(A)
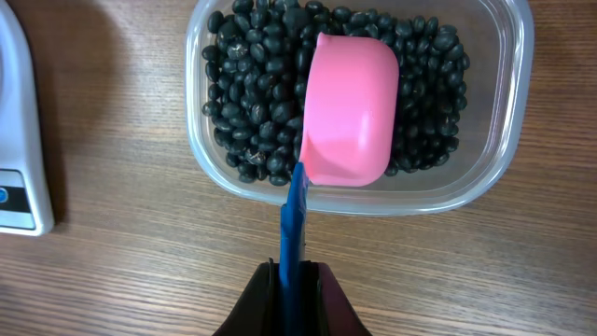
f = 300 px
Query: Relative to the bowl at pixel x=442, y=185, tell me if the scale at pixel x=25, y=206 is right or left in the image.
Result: Left.
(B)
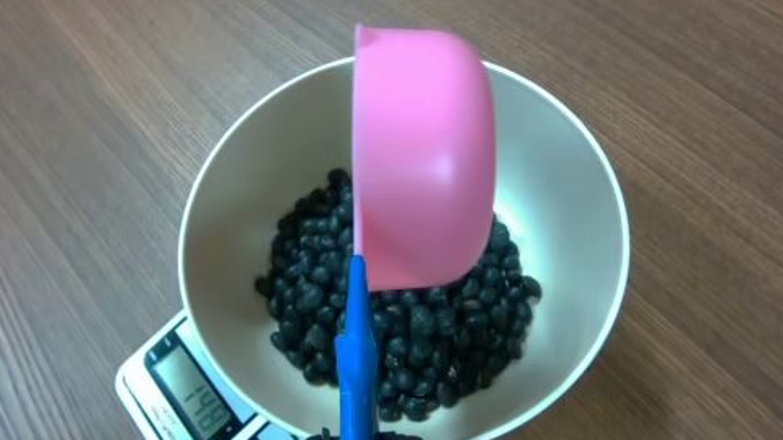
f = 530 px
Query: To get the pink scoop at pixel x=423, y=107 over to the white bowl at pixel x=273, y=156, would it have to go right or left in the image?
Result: Left.
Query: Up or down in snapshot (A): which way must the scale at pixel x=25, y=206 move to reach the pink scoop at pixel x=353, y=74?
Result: Up.
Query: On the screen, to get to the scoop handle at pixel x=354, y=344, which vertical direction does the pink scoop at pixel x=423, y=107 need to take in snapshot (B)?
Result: Down.
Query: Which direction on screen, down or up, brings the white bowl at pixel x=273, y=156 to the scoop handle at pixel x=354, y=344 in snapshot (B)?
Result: Down.
